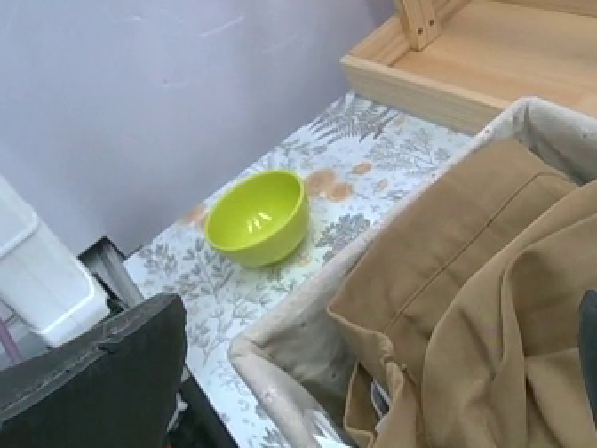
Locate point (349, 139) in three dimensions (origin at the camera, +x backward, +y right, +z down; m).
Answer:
(-0.831, 0.062, -0.101)

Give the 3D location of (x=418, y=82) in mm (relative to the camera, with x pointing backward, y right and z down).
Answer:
(-758, 133, -155)

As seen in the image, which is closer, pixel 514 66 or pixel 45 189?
pixel 514 66

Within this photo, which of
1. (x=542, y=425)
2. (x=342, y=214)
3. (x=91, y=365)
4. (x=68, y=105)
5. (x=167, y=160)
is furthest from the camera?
(x=167, y=160)

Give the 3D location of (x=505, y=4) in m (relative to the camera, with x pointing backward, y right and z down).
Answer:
(-0.881, 0.270, -0.286)

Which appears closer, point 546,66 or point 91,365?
point 91,365

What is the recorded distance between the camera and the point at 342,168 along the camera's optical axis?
2.616ft

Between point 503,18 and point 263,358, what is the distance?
0.636 m

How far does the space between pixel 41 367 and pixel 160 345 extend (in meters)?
0.033

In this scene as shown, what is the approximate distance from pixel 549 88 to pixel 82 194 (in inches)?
21.87

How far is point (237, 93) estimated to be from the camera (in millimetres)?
901

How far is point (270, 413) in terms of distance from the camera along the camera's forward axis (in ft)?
1.181

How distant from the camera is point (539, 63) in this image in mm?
762

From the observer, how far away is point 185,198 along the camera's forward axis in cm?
93.1

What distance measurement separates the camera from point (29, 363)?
10.8 centimetres

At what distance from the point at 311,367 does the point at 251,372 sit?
0.168 feet

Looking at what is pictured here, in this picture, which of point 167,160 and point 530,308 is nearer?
point 530,308

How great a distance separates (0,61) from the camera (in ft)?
2.527

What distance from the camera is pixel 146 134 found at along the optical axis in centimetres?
87.3

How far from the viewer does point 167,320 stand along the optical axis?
0.139 m

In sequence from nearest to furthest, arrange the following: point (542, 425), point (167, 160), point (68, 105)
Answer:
point (542, 425) < point (68, 105) < point (167, 160)

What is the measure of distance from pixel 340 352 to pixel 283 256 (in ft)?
1.006

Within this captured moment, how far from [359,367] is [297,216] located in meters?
0.326
